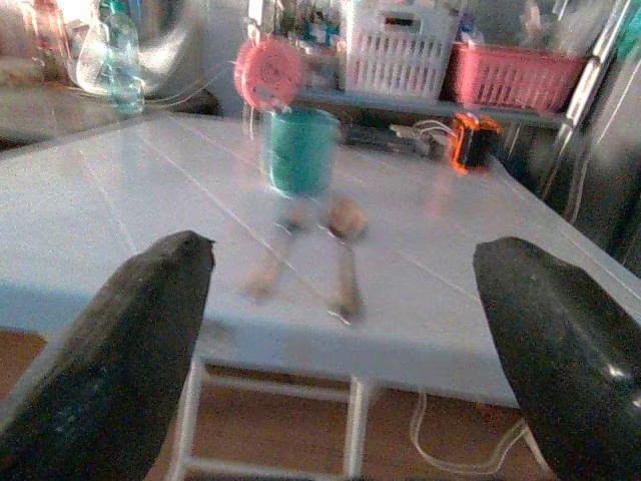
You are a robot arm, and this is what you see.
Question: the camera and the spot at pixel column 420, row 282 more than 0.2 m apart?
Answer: yes

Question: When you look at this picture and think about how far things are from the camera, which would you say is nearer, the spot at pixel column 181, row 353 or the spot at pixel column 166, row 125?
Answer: the spot at pixel column 181, row 353

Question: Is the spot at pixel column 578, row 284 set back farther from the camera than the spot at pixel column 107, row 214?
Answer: no

